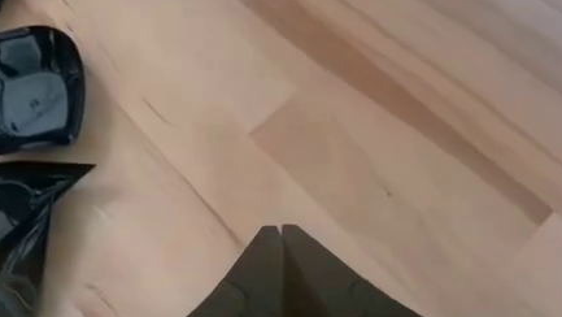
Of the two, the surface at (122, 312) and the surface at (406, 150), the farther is the surface at (406, 150).
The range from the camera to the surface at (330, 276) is three inches.
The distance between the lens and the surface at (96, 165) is ten inches.
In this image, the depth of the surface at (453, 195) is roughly ten inches.
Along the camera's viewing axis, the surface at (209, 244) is nine inches out.
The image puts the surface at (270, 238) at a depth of four inches.
